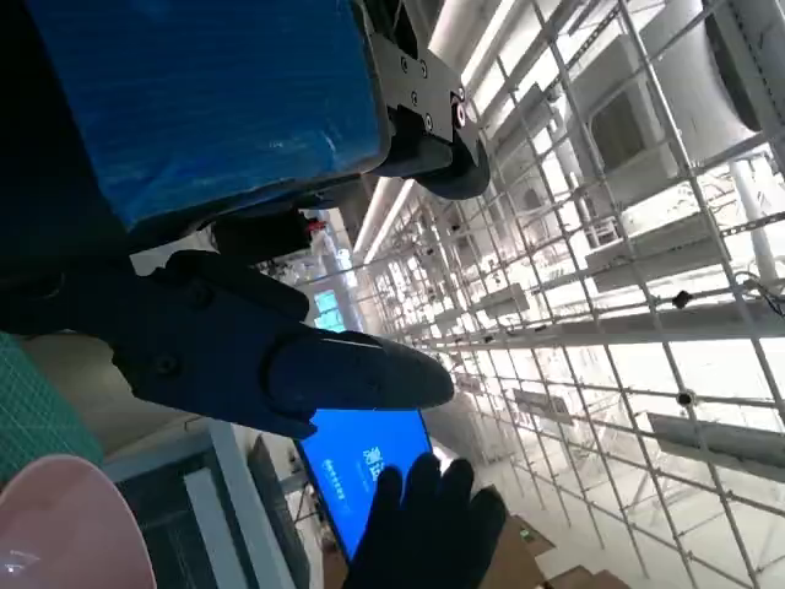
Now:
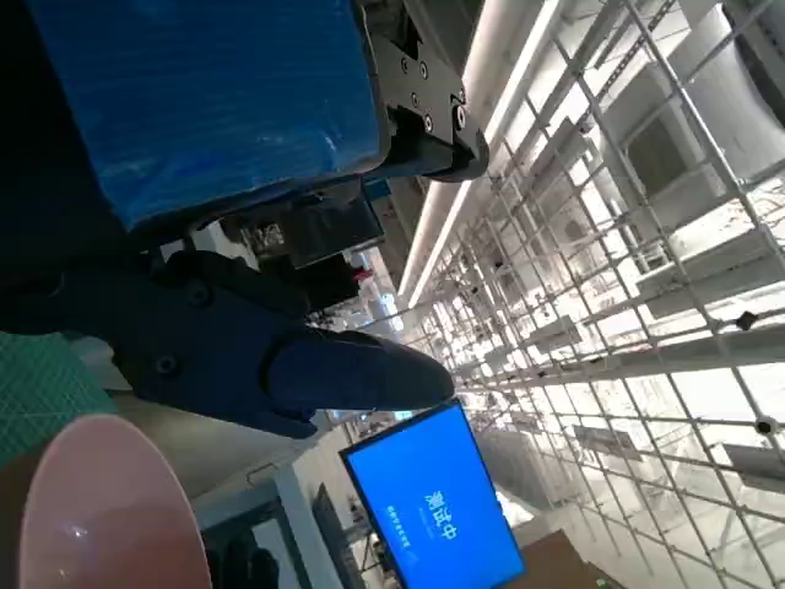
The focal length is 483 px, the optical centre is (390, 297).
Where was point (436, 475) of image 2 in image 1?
[377, 434]
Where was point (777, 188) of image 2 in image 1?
[724, 174]
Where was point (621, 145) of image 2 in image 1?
[585, 117]
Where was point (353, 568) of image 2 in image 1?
[287, 519]
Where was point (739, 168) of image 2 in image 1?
[693, 151]
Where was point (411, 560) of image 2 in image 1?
[346, 512]
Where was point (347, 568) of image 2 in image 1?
[281, 519]
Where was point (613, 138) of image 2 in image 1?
[579, 109]
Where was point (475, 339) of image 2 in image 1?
[427, 300]
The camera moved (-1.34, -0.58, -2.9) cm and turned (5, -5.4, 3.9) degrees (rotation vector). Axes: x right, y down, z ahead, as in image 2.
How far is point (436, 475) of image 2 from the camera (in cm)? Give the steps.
Match in image 1: (377, 434)
Lens distortion: small
With the camera's turn undone = (377, 434) rotated by (-5, 5.4, -3.9) degrees = (434, 480)
Parallax in y = 480 - 475 = 5 px, too small to triangulate
Estimated depth ≈ 125.7 cm
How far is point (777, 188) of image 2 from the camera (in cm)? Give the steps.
Match in image 1: (724, 174)
Lens distortion: small
With the camera's turn undone = (724, 174) rotated by (-5, 5.4, -3.9) degrees = (779, 186)
Parallax in x = 779 - 777 = 2 px, too small to triangulate
Estimated depth ≈ 224.7 cm
